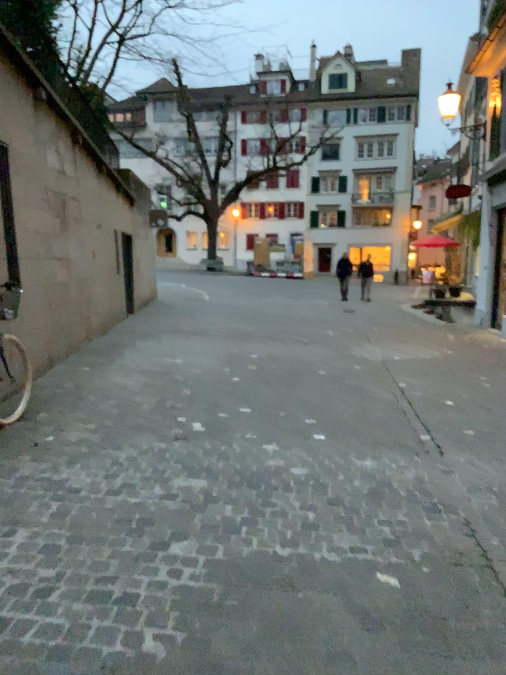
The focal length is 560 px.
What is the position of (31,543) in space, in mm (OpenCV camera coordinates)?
(-1019, 985, 2607)

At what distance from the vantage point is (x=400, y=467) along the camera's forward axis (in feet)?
12.6

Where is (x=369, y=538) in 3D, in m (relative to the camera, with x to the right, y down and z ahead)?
(0.58, 1.03, 2.80)

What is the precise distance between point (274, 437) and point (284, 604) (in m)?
2.11

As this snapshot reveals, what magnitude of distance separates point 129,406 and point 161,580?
276 centimetres

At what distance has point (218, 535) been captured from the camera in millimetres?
2758

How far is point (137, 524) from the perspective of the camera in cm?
282

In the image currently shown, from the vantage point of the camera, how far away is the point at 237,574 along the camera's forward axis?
2.42 meters

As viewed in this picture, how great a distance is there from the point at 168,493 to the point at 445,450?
2137 mm

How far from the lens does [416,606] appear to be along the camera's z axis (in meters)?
2.25

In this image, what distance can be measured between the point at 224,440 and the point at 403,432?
58.4 inches

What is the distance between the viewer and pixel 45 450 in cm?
381

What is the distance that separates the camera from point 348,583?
2396 mm

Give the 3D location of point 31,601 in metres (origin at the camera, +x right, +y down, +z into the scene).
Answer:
(-0.85, 1.05, 2.19)

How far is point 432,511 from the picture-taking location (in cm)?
314

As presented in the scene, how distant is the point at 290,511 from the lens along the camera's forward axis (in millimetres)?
3066
